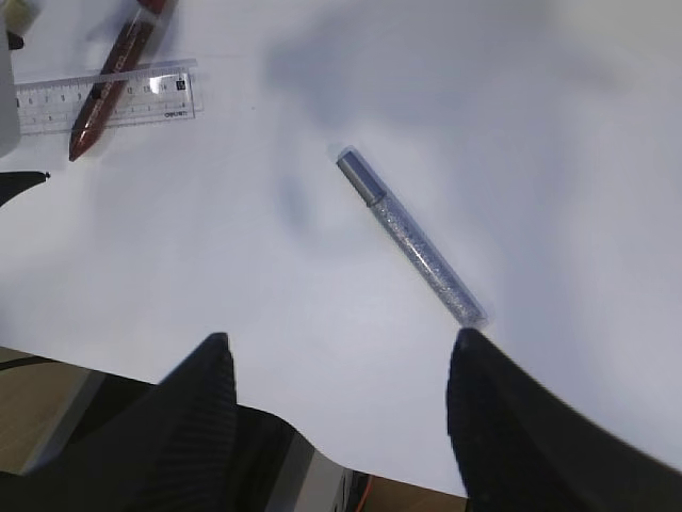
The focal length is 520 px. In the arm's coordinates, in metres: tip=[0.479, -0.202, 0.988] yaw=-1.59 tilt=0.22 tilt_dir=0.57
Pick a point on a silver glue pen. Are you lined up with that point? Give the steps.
Silver glue pen: at (387, 208)
Spot straight below the gripper: (370, 203)
Gap right in the image ≈ 0.010 m
Gap up in the image ≈ -0.003 m
Image right, in the arm's axes = (cos(yaw), sin(yaw)) = (cos(-1.59), sin(-1.59)) = (-0.019, -1.000)
Image up, in the arm's axes = (-sin(yaw), cos(yaw)) = (1.000, -0.019)
Move = gap right × image right + gap up × image up = 0.010 × (-0.019, -1.000) + (-0.003) × (1.000, -0.019) = (-0.003, -0.010) m
Target = tip + move = (0.479, -0.202) + (-0.003, -0.010) = (0.476, -0.212) m
Distance to move = √((-0.003)² + (-0.010)²) = 0.010 m
Lined up (within 0.02 m)? 0.010 < 0.02, so yes
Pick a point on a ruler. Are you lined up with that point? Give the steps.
Ruler: at (160, 93)
Spot straight below the gripper: (370, 203)
Gap right in the image ≈ -0.125 m
Gap up in the image ≈ 0.060 m
Image right, in the arm's axes = (cos(yaw), sin(yaw)) = (cos(-1.59), sin(-1.59)) = (-0.019, -1.000)
Image up, in the arm's axes = (-sin(yaw), cos(yaw)) = (1.000, -0.019)
Move = gap right × image right + gap up × image up = -0.125 × (-0.019, -1.000) + 0.060 × (1.000, -0.019) = (0.062, 0.124) m
Target = tip + move = (0.479, -0.202) + (0.062, 0.124) = (0.541, -0.078) m
Distance to move = √(0.062² + 0.124²) = 0.139 m
Lined up (within 0.02 m)? 0.139 ≥ 0.02, so no
